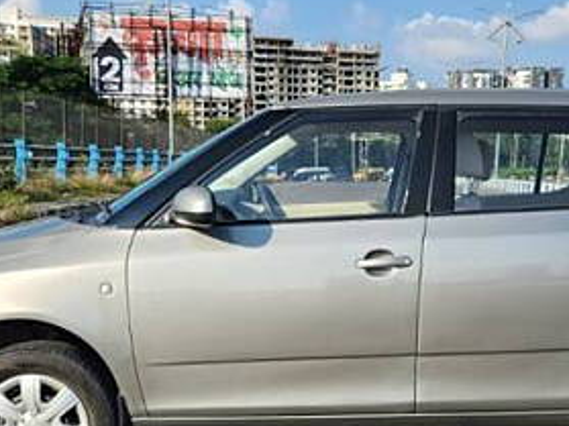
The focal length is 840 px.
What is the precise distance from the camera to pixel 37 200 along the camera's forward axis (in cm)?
2205

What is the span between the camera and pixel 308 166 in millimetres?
3942

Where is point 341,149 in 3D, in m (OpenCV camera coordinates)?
(0.27, -0.29, 3.98)

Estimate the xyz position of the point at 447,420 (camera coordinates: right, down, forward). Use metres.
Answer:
(0.72, 0.92, 3.59)

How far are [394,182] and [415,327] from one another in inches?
26.4

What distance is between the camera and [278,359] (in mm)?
3557

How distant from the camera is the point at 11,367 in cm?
360

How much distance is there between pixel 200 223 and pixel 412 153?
3.27 feet

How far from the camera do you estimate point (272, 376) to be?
3.58m

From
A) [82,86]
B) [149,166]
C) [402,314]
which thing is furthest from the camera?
[82,86]

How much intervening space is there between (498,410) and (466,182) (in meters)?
1.02

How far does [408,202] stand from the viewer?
3.68 meters

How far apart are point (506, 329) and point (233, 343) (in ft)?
3.84

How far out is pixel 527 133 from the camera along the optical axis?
3908 mm

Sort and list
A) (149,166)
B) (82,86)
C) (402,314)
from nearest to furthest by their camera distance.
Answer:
(402,314) → (149,166) → (82,86)

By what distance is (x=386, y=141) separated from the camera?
390cm

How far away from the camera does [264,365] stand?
357cm

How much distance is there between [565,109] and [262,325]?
173 centimetres

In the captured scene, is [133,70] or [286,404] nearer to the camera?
[286,404]

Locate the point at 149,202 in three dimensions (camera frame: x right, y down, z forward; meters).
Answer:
(-0.59, -0.04, 3.77)

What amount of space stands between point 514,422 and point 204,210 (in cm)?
165

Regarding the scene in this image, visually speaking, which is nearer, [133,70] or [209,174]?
[209,174]
